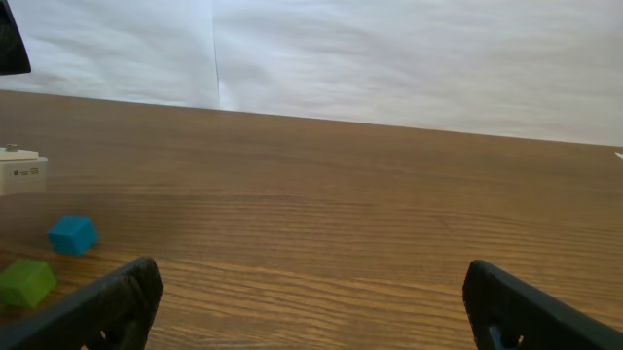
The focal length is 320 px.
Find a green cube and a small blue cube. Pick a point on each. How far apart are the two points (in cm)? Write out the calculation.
Green cube: at (26, 280), depth ≈ 25.5 cm
Small blue cube: at (72, 236), depth ≈ 29.9 cm
Difference across the image ≈ 2.7 cm
Depth difference = 29.9 − 25.5 = 4.4 cm
Straight-line distance = √(difference across the image² + depth difference²) = √(2.7² + 4.4²) = 5.2 cm
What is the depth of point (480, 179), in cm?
48.3
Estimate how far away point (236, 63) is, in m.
0.587
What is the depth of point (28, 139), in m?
0.492
